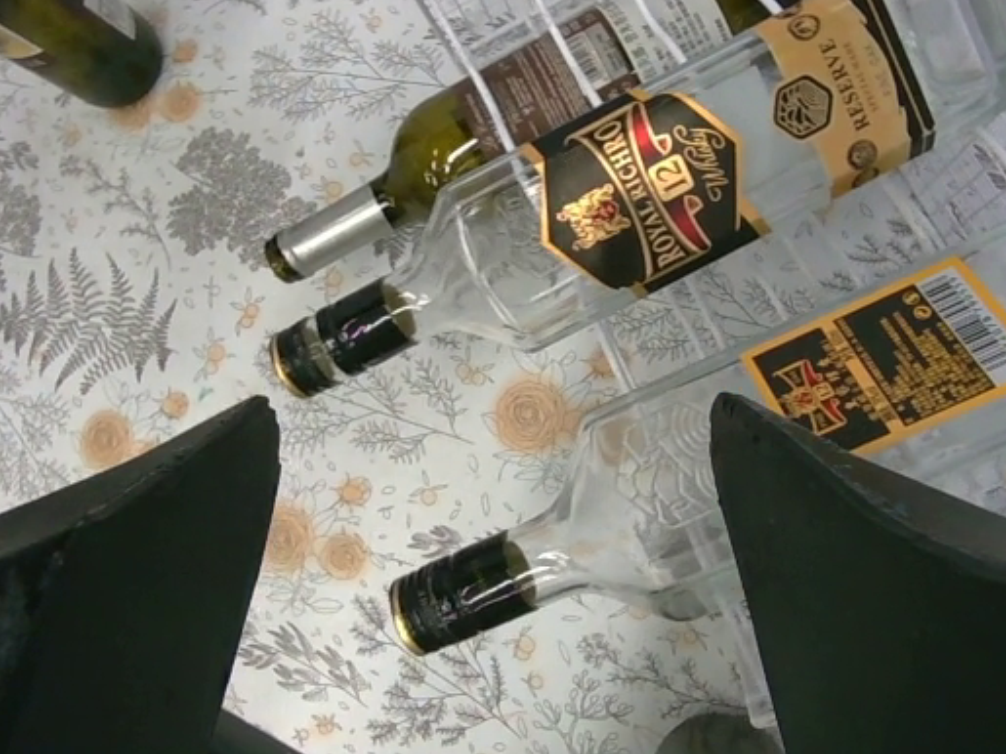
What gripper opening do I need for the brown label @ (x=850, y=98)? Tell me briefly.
Approximately 0.045 m.
